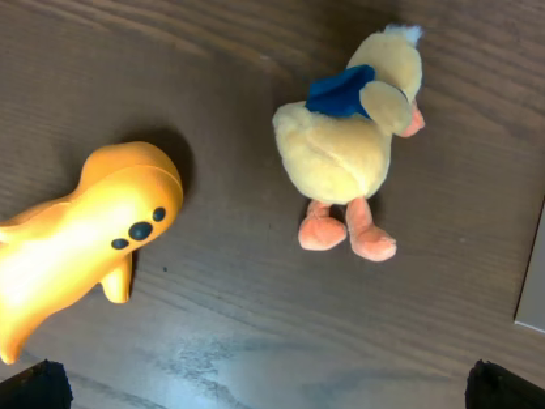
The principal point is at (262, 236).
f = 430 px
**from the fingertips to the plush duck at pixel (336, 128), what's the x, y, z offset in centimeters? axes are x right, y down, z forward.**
(4.3, -9.5, 14.7)

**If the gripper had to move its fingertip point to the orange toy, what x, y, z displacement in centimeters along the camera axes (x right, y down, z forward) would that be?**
(-11.5, -2.5, 14.3)

